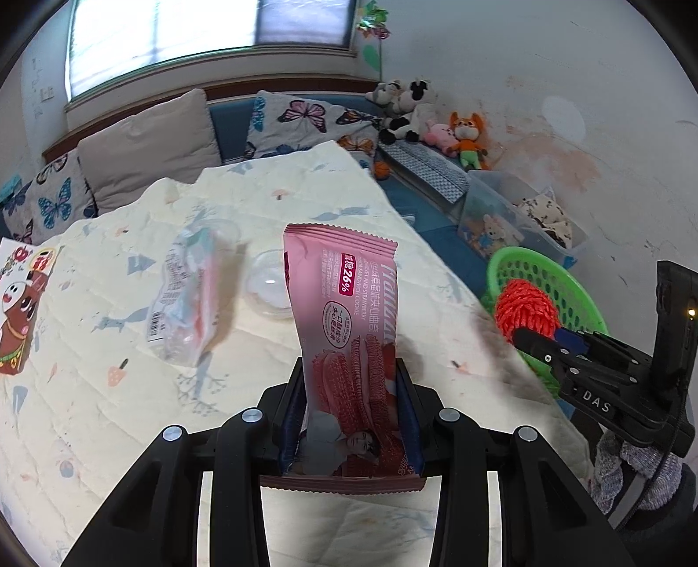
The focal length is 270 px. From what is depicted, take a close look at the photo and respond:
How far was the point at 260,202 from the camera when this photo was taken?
1.268 feet

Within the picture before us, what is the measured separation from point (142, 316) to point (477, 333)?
0.366 meters

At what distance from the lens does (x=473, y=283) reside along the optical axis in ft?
2.554

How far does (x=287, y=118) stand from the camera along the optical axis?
3.088ft

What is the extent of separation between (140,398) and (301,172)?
42.7 centimetres

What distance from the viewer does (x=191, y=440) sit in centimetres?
6.3

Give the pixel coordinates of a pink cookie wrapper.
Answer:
[349,323]

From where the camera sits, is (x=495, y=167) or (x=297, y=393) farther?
(x=495, y=167)

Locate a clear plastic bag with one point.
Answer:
[190, 293]

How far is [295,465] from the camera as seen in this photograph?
8.0 cm

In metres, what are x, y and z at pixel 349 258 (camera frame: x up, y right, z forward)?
(0.009, 0.000, 0.102)

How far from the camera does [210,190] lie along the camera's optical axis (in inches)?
15.70

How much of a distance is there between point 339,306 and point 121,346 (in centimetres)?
25.7

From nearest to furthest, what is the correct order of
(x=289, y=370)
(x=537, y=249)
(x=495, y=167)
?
(x=289, y=370) → (x=537, y=249) → (x=495, y=167)

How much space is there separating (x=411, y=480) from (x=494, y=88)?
128.6 cm

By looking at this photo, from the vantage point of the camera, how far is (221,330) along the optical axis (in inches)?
9.25

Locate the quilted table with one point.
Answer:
(107, 394)

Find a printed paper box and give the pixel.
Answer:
(19, 306)

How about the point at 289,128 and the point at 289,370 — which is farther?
the point at 289,128

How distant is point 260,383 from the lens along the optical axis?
0.675 feet

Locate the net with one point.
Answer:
(527, 310)

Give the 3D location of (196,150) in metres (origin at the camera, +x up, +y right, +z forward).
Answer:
(0.523, -0.585, 0.834)
